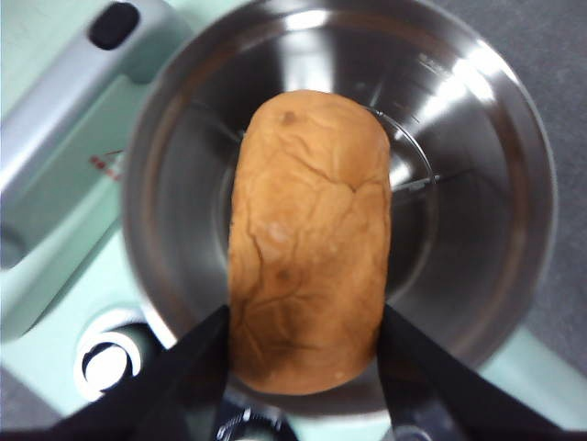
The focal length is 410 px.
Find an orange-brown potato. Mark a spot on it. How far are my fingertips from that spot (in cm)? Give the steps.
Where the fingertips would meet: at (304, 318), depth ≈ 12.3 cm
Orange-brown potato: at (306, 238), depth ≈ 10.3 cm
Ahead = object depth − fingertip depth = 10.3 − 12.3 = -2.0 cm
Right of the fingertips ≈ 0.0 cm
Down from the fingertips ≈ -2.5 cm
Straight-line distance = √(ahead² + right² + down²) = √((-2.0)² + 0.0² + (-2.5)²) = 3.2 cm
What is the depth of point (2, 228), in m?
0.178
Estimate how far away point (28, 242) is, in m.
0.193
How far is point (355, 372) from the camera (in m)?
0.103
